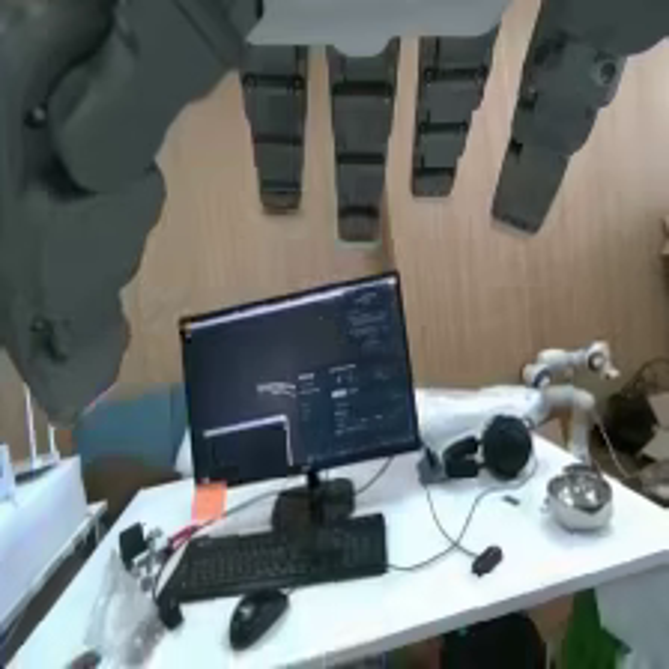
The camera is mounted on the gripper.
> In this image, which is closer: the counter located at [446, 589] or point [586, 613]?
The counter located at [446, 589]
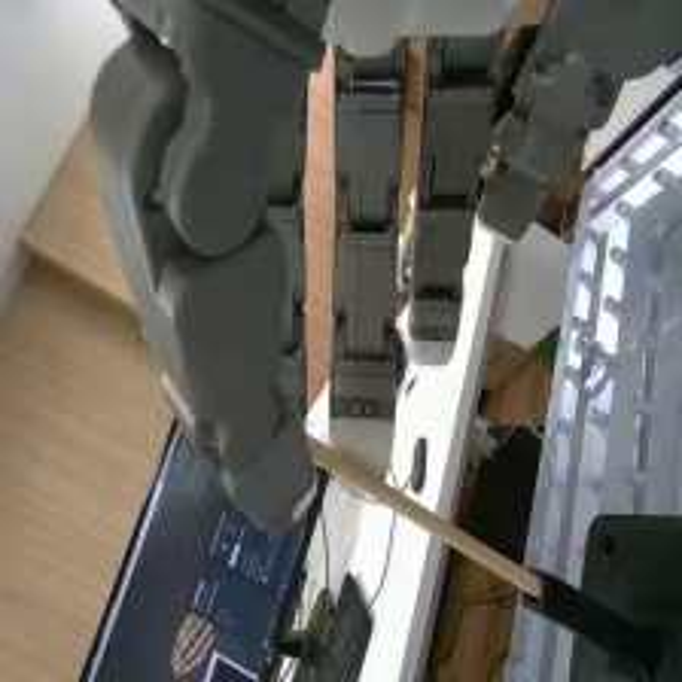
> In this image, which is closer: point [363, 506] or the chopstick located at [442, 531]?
The chopstick located at [442, 531]
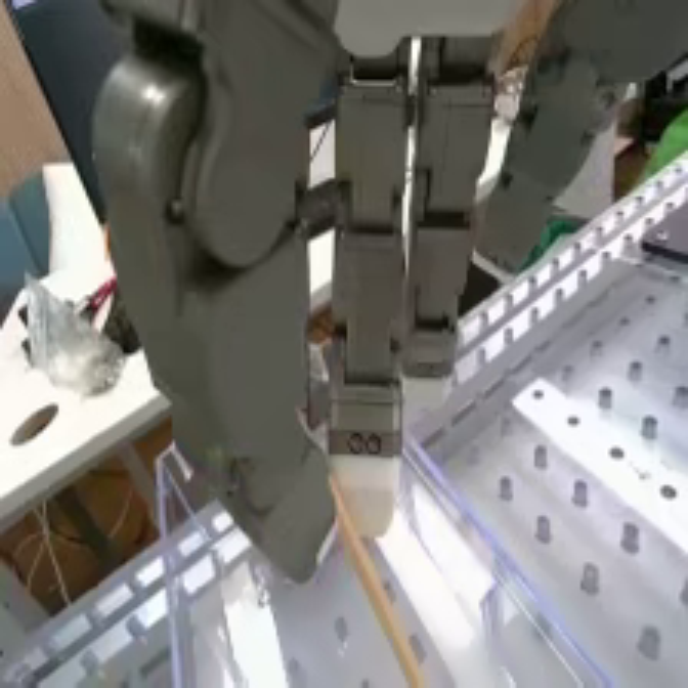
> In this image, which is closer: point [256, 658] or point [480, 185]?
Point [256, 658]
